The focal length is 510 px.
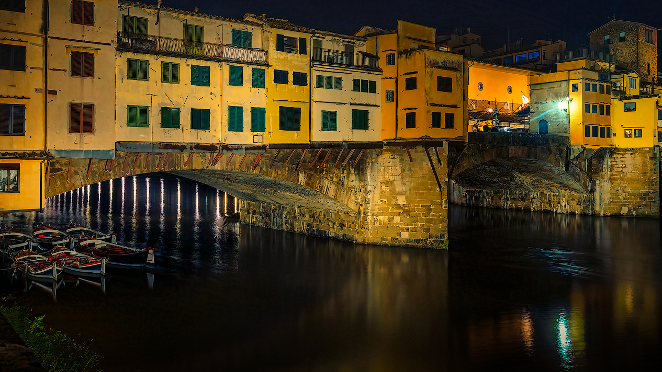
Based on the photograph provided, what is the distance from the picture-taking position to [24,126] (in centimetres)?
2119

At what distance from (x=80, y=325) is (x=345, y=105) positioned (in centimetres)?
1967

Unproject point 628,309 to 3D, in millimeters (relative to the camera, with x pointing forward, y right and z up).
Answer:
(22408, 13149, -5448)

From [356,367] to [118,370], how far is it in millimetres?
7154

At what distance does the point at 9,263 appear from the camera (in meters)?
26.2

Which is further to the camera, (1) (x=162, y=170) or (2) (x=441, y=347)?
(1) (x=162, y=170)

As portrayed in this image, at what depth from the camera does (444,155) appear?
31.7 meters

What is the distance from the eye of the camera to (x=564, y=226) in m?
45.6

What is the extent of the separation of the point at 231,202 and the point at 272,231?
25.3 meters

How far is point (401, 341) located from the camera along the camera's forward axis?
730 inches

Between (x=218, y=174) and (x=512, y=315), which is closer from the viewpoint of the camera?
(x=512, y=315)

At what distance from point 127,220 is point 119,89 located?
94.7 feet

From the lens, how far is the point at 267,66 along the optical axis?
28.4 meters

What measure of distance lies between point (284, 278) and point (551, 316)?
43.3ft

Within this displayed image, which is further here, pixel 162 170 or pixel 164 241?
pixel 164 241

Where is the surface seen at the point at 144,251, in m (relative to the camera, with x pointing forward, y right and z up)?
(28.33, -10.44, -3.65)

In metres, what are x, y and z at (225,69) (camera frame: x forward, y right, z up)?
(26.76, -5.58, 6.21)

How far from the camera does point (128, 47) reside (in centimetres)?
2359

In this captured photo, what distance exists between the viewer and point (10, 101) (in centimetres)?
2084

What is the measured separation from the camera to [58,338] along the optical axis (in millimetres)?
15930

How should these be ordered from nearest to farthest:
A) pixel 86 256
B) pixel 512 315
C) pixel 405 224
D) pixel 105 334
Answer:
pixel 105 334
pixel 512 315
pixel 86 256
pixel 405 224

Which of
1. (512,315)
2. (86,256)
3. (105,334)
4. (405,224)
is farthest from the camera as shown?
(405,224)

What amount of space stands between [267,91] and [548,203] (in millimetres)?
38129
